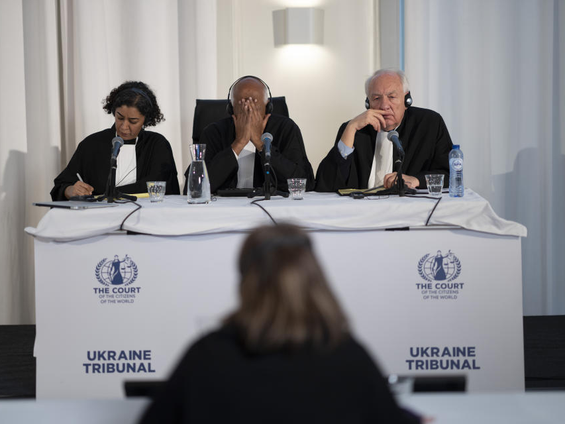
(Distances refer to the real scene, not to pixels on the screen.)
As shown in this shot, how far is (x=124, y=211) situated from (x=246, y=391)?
11.1 ft

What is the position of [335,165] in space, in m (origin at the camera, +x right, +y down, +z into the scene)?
(0.29, -0.25, 6.81)

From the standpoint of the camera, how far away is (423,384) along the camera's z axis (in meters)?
2.68

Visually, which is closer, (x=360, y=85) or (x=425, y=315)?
(x=425, y=315)

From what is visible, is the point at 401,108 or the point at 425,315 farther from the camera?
the point at 401,108

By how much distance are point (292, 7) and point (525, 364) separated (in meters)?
3.67

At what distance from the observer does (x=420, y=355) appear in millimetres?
5116

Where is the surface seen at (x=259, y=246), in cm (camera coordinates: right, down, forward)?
(-3, 5, 187)

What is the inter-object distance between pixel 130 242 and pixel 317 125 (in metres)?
4.54

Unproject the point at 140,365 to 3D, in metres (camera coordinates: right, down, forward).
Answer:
(-0.58, 0.62, 5.08)

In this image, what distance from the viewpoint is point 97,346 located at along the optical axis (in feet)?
16.7

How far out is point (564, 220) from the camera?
8891 millimetres

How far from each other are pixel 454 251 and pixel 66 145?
439cm

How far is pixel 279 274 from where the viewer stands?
1.84 metres

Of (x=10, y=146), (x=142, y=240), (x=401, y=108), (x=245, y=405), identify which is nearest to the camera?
(x=245, y=405)

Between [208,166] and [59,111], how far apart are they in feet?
8.33

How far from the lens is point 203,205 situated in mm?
5315

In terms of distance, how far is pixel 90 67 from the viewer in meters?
8.62

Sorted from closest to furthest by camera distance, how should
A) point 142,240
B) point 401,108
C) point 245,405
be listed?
point 245,405 → point 142,240 → point 401,108

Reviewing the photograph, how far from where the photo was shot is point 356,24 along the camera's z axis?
9.21 m

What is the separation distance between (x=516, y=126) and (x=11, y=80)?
3561mm

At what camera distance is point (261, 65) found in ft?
31.0

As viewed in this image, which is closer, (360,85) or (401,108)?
(401,108)
